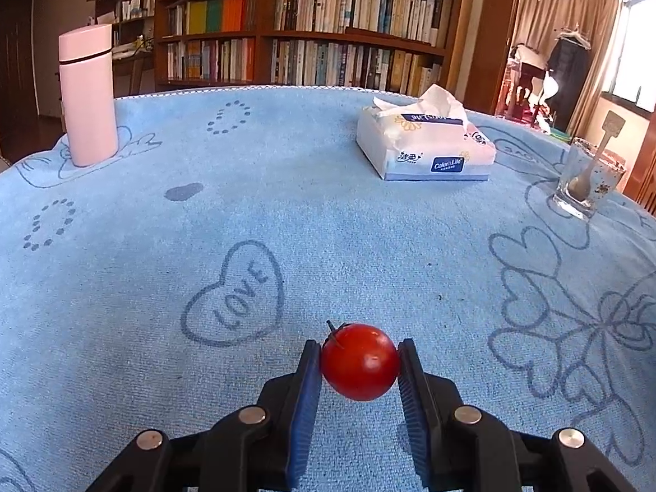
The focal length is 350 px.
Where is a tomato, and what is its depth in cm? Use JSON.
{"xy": [361, 361], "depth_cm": 10.7}
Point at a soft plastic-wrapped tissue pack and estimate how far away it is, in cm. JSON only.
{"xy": [426, 138], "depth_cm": 30.1}
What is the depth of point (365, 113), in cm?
33.4
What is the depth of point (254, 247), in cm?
21.9
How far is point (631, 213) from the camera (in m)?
0.35
